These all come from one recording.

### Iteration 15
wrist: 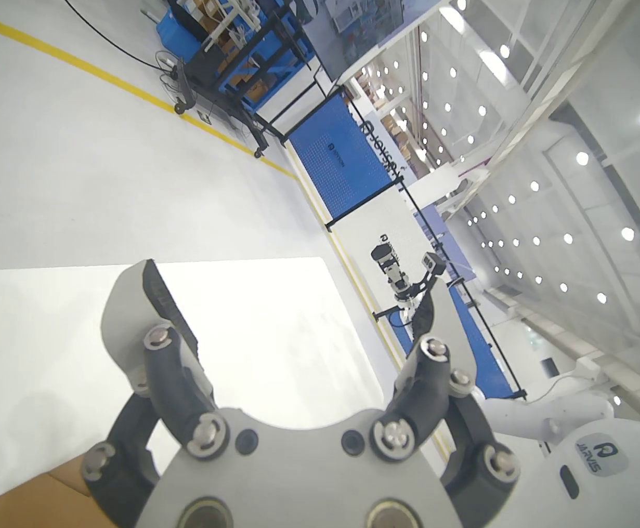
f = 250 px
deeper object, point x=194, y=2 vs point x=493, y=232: point x=493, y=232
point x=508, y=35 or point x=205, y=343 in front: point x=205, y=343
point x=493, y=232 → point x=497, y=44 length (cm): 396

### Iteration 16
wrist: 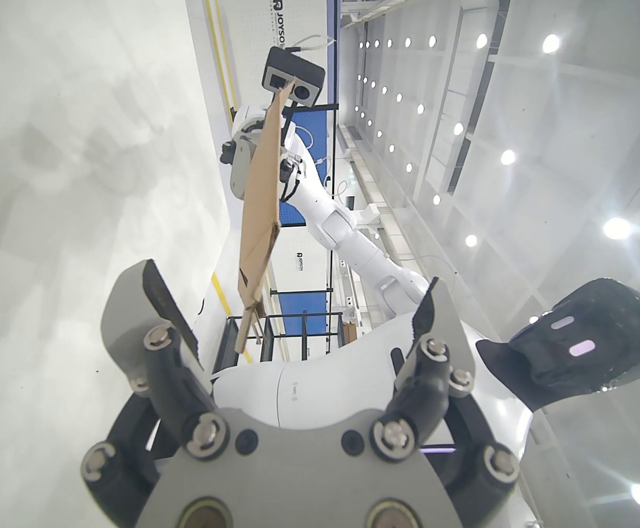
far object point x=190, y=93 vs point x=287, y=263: point x=287, y=263

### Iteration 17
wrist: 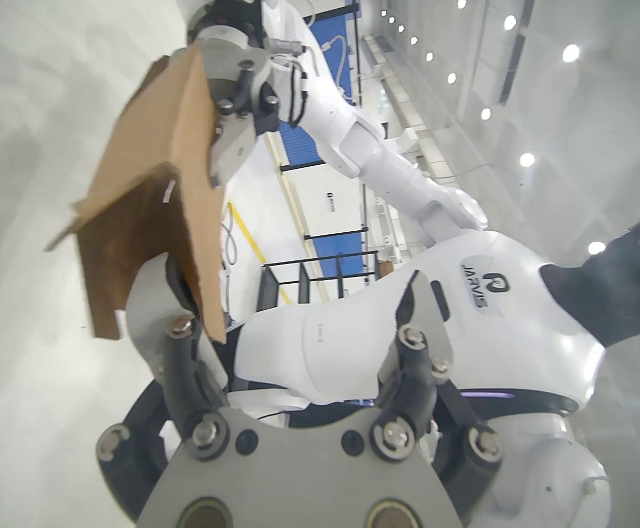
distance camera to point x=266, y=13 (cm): 21
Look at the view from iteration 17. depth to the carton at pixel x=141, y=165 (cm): 9
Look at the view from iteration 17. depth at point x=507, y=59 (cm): 351
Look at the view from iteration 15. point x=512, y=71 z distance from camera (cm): 354
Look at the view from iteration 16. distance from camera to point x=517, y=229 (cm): 352
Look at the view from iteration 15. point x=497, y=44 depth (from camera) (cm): 344
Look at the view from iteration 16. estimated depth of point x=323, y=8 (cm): 212
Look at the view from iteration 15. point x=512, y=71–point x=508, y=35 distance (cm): 50
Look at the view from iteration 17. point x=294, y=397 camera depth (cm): 53
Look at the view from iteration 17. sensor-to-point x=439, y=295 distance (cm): 39
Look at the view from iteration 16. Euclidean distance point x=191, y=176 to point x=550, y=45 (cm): 441
